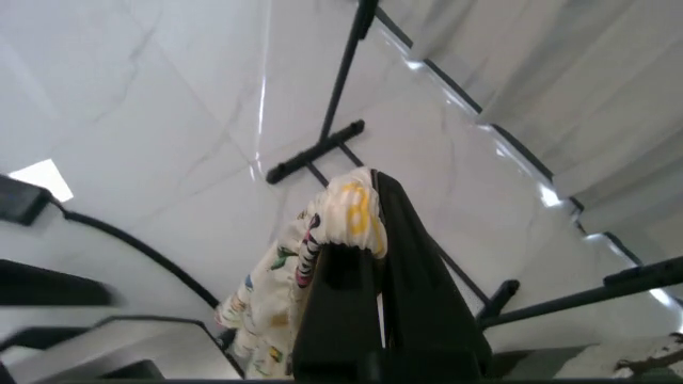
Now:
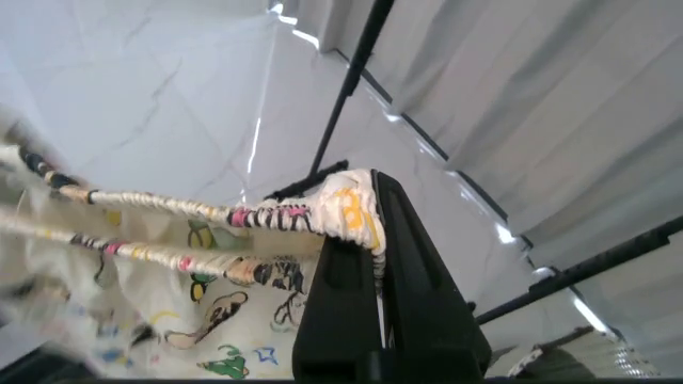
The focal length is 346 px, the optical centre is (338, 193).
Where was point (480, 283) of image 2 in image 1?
[523, 255]
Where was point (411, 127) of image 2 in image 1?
[436, 75]
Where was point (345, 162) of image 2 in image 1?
[360, 123]
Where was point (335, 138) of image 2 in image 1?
[347, 93]
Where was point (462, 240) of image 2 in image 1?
[500, 206]
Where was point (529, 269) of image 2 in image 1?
[579, 235]
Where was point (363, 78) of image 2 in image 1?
[377, 18]
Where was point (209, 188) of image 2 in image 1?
[204, 163]
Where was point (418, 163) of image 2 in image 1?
[446, 118]
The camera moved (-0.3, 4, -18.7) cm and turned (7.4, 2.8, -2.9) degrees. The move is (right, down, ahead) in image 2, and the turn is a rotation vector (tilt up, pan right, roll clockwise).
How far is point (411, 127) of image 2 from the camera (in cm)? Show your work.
In image 1: (436, 75)
Lens distortion: small
With the camera's turn undone = (436, 75) rotated by (-7.4, -2.8, 2.9) degrees = (419, 129)
Disparity in x = 419 - 411 = 8 px, too small to triangulate
Depth by eye ≈ 172.1 cm
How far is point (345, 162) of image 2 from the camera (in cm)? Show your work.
In image 1: (360, 123)
Lens distortion: small
With the camera's turn undone = (360, 123) rotated by (-7.4, -2.8, 2.9) degrees = (345, 169)
Disparity in y = 169 - 162 = 7 px, too small to triangulate
Depth by eye ≈ 141.2 cm
